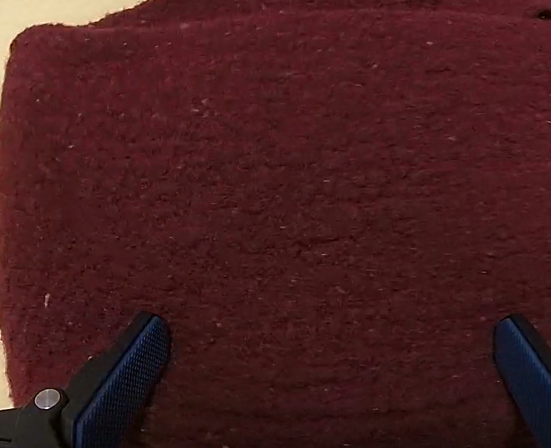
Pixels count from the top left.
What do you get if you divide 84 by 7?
12
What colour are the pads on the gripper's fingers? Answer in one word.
Blue
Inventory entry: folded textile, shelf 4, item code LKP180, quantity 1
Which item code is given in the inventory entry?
LKP180
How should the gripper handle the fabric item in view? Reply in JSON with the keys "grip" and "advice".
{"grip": "gentle but firm", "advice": "Pinch several layers together at an edge and lift slowly so the folds stay in place."}
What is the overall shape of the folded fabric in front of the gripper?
Roughly rectangular, with rounded corners
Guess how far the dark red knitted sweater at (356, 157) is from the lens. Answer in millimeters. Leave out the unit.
119
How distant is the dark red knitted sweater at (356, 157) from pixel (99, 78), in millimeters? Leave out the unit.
107
